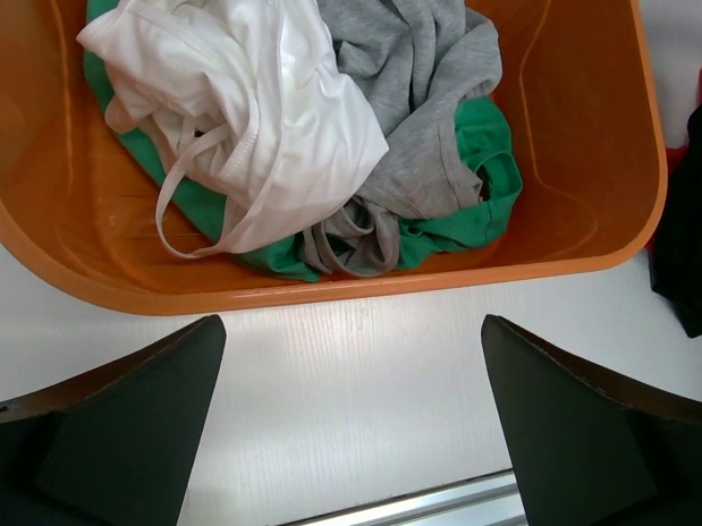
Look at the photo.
> For the basket at x=332, y=290 and the spot at pixel x=17, y=408, which is farther from the camera?
The basket at x=332, y=290.
> is the spot at pixel x=547, y=356 behind the spot at pixel x=57, y=473 depth-wise
Yes.
> The spot at pixel x=635, y=361 vs the spot at pixel x=95, y=99: how much deeper into the scene is the first?
16.7 cm.
> what depth is the spot at pixel x=267, y=520 at
34.2 cm.
> How far from the camera would you say the spot at pixel x=426, y=357 is?
40.1 cm.
> Find the real distance, not the image one, between the spot at pixel x=635, y=361 and the basket at x=332, y=290.
42.6 cm.
